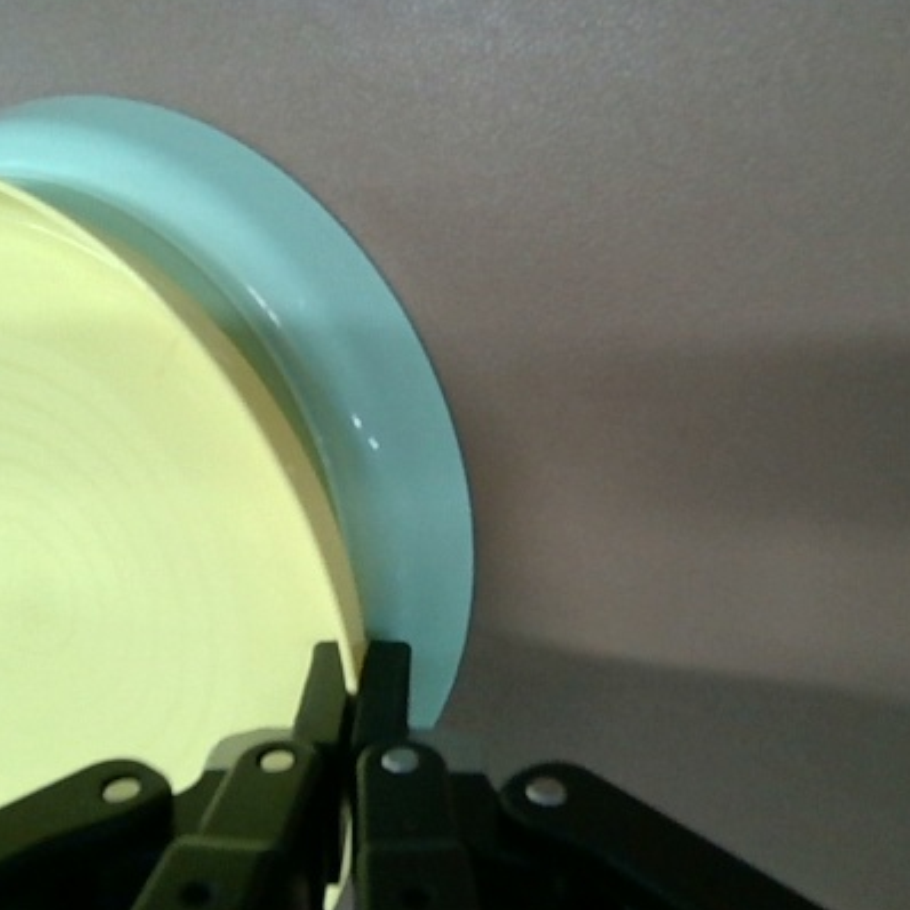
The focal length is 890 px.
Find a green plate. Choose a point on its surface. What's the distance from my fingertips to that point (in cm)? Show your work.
Where the fingertips would meet: at (368, 700), depth ≈ 16.4 cm
Green plate: at (376, 396), depth ≈ 16.8 cm
Ahead = object depth - fingertip depth = 16.8 - 16.4 = 0.4 cm
Right of the fingertips ≈ 0.1 cm
Down from the fingertips ≈ -5.6 cm
Total distance = sqrt(ahead^2 + right^2 + down^2) = sqrt(0.4^2 + 0.1^2 + (-5.6)^2) = 5.6 cm
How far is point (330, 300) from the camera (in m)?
0.169
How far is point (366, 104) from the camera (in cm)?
16.5
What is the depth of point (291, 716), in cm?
16.9
